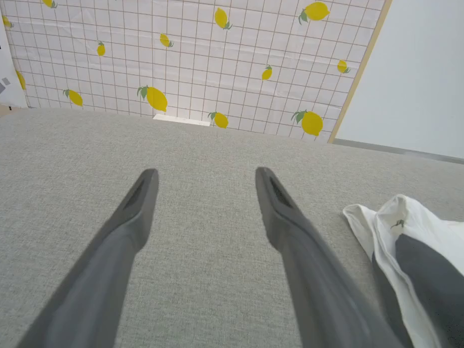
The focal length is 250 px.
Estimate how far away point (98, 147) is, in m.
0.343
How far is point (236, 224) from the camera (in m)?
0.243
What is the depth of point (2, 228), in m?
0.221
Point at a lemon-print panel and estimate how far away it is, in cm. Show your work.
Location: (188, 51)
Edges: (14, 64), (363, 64)
Size in the image = 363 - 14 = 349 px
Real size ≈ 122.3 cm
Distance from the camera = focal length * real size / size in the image = 250 * 122.3 / 349 = 87.6 cm
